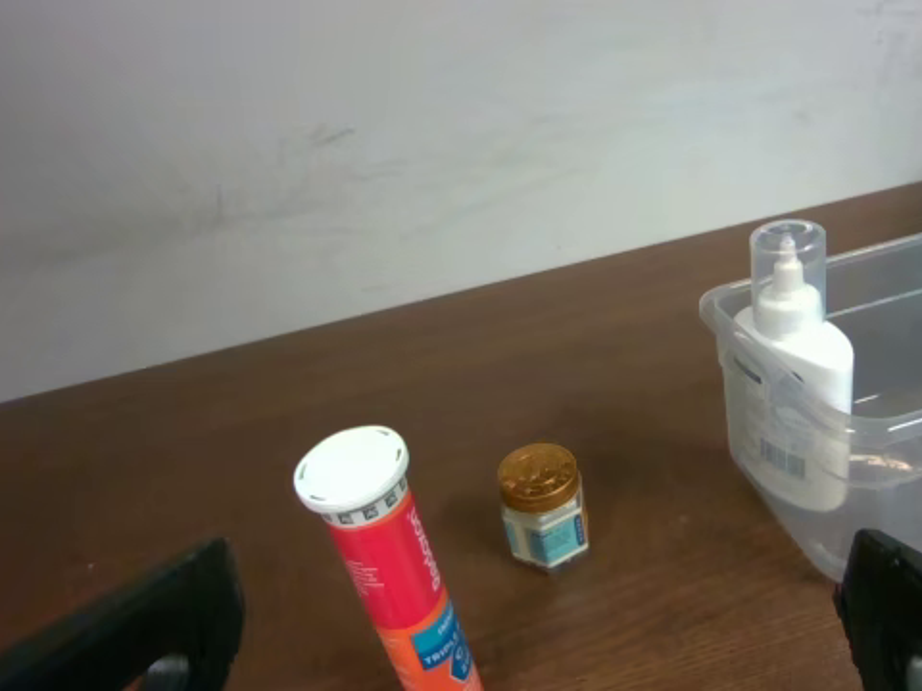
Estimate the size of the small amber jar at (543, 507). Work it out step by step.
True size ≈ 6.2 cm
Endpoints: (533, 444), (553, 569)
Size in the image = √((553 - 533)² + (569 - 444)²) = 127 px
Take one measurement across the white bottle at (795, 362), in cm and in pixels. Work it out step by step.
True size ≈ 12.6 cm
Endpoints: (788, 221), (804, 506)
Size in the image = √((804 - 788)² + (506 - 221)²) = 285 px
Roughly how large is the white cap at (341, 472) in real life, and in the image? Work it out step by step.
True size ≈ 3.2 cm
Endpoints: (296, 491), (405, 447)
Size in the image = √((405 - 296)² + (491 - 447)²) = 118 px
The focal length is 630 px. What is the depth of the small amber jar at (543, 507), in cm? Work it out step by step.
Depth = focal length × true size / size in the image = 630 × 6.2 / 127 = 30.8 cm
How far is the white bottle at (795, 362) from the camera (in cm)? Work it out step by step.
Depth = focal length × true size / size in the image = 630 × 12.6 / 285 = 27.9 cm
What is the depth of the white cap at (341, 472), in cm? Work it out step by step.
Depth = focal length × true size / size in the image = 630 × 3.2 / 118 = 17.1 cm
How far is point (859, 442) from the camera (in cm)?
21.8
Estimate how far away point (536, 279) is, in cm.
62.2
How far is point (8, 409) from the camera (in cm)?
56.4
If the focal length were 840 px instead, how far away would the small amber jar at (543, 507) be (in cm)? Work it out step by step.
Depth = focal length × true size / size in the image = 840 × 6.2 / 127 = 41.0 cm
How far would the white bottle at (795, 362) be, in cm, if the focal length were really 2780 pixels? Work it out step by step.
Depth = focal length × true size / size in the image = 2780 × 12.6 / 285 = 122.9 cm
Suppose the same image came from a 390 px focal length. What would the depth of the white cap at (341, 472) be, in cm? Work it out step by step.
Depth = focal length × true size / size in the image = 390 × 3.2 / 118 = 10.6 cm
